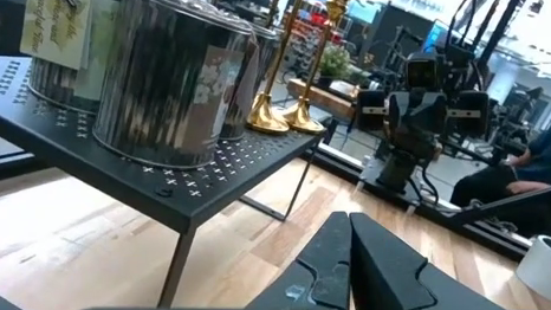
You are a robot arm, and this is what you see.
Input: How far is the point at (120,66) from me, looking through this camera? In cm, please. Answer in a sentence.
Output: The camera sees the point at (120,66) at a depth of 21.9 centimetres.
Input: what's the real distance the point at (399,15) to the point at (356,34)
In cm, please. Answer in a sentence.
Output: The distance of the point at (399,15) from the point at (356,34) is about 34.0 centimetres.
Input: how far behind the point at (107,285), depth-wise, is the point at (399,15)? In cm, please. Answer in a sentence.
Output: Seen from the camera, the point at (399,15) lies further off than the point at (107,285) by about 248.9 centimetres.
